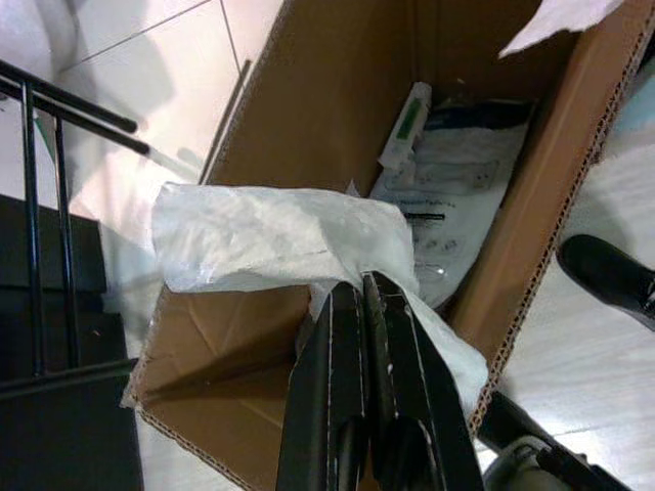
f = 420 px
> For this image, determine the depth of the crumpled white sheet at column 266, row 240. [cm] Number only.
11.2
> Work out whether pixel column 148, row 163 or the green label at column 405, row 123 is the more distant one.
pixel column 148, row 163
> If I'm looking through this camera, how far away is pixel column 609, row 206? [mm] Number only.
578
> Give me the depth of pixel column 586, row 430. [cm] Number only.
54.8
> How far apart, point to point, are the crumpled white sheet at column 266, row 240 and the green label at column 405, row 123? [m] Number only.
0.479
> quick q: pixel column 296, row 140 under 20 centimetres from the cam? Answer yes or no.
No.
